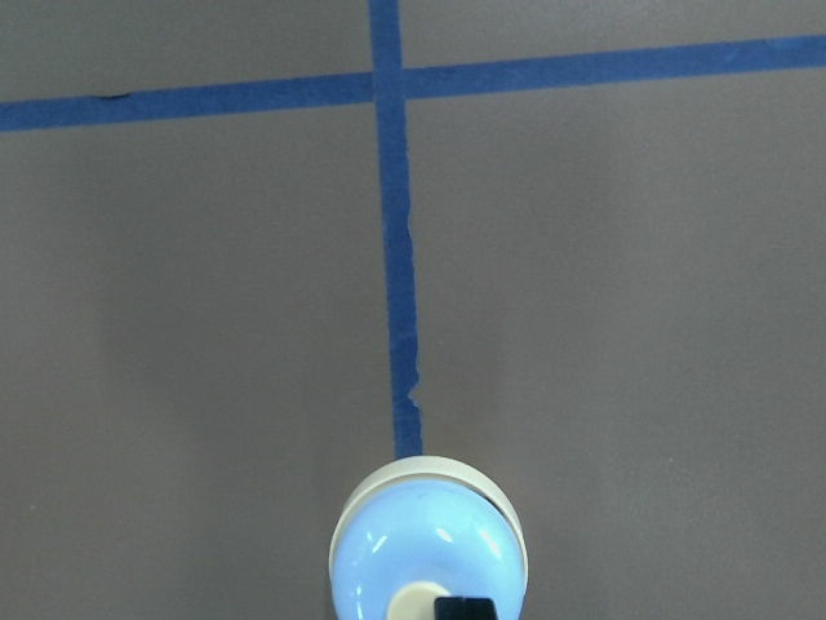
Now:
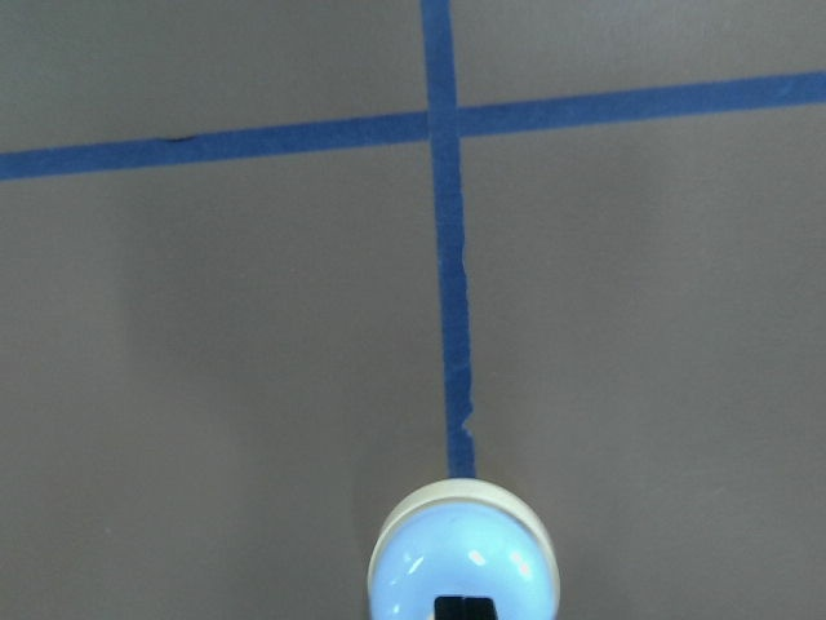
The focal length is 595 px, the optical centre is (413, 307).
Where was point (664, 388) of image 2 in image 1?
[610, 356]
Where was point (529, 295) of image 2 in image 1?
[476, 262]
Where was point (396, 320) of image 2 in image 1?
[340, 288]
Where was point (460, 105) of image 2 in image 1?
[405, 66]
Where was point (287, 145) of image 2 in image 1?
[226, 105]
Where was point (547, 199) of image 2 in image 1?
[494, 164]
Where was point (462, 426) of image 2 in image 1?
[408, 396]
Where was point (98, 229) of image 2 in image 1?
[26, 191]
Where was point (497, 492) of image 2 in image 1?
[441, 462]
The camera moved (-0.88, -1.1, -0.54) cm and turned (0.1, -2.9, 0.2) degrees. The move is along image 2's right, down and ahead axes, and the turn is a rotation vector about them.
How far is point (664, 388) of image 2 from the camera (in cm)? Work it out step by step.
Same point in image 1: (610, 356)
Lens distortion: small
Corrected for the turn = (610, 356) rotated by (-0.1, 2.9, -0.2) degrees = (644, 357)
Disparity in y = 357 - 388 = -31 px
Pixels from centre = 357 - 307 = 50 px
Depth = (focal length × move down - pixels from centre × move ahead) / disparity = (595 × (-1.1) - 50 × (-0.54)) / (-31) = (-654.5 - (-27)) / (-31) = -627.5 / (-31) = 20.2 cm
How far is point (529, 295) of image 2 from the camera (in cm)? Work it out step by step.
Same point in image 1: (476, 262)
Lens distortion: small
Corrected for the turn = (476, 262) rotated by (-0.1, 2.9, -0.2) degrees = (506, 262)
Disparity in y = 262 - 295 = -33 px
Pixels from centre = 262 - 307 = -45 px
Depth = (focal length × move down - pixels from centre × move ahead) / disparity = (595 × (-1.1) - (-45) × (-0.54)) / (-33) = (-654.5 - 24.3) / (-33) = -678.8 / (-33) = 20.6 cm
